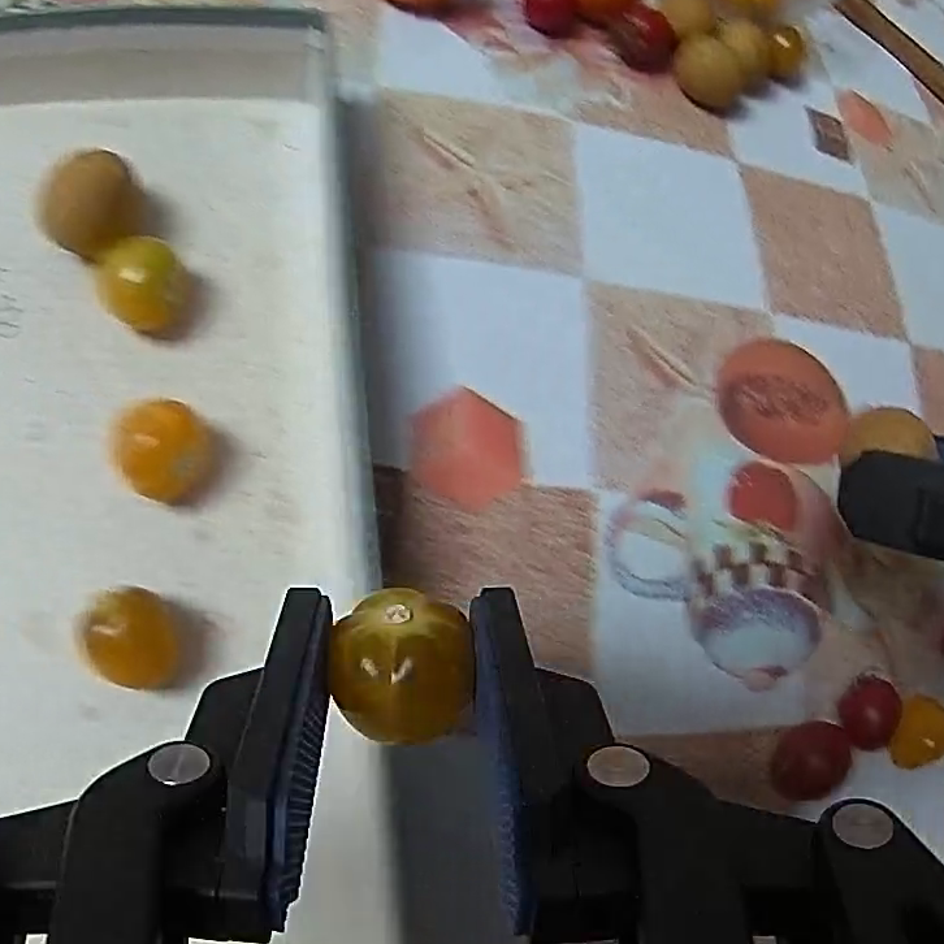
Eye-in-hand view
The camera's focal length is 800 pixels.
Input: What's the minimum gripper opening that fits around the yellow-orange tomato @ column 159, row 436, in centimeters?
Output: 2.2
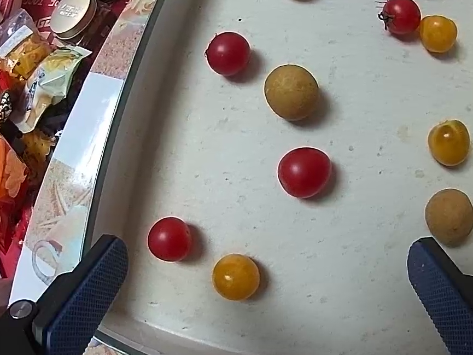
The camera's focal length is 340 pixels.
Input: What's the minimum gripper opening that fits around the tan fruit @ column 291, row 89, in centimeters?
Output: 2.4
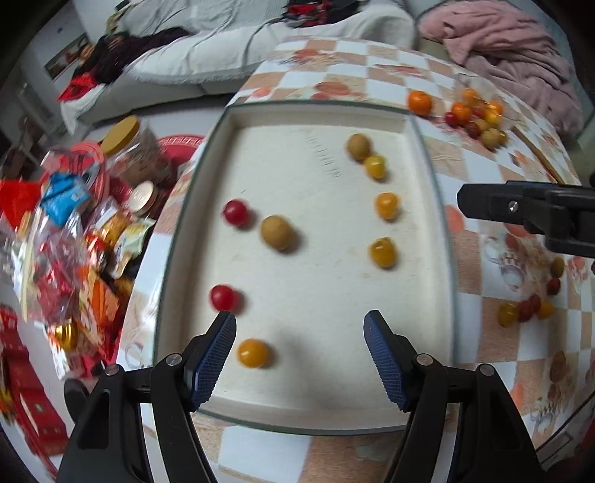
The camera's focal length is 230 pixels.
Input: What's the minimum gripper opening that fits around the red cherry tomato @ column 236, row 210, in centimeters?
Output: 2.0
